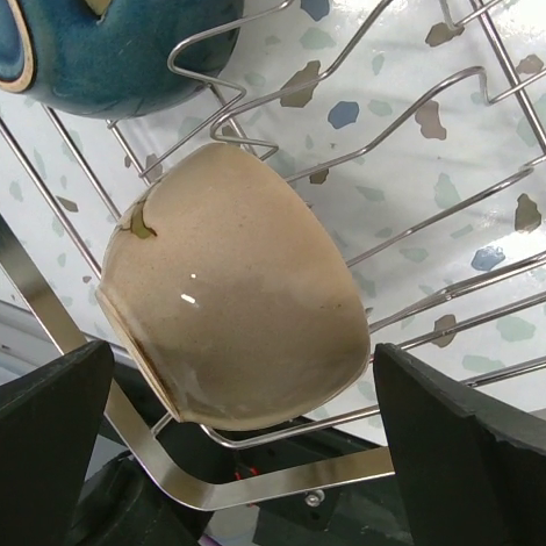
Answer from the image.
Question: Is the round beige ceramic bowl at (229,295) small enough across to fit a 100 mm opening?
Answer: yes

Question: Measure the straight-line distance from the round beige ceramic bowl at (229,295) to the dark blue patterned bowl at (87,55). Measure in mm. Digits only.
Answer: 88

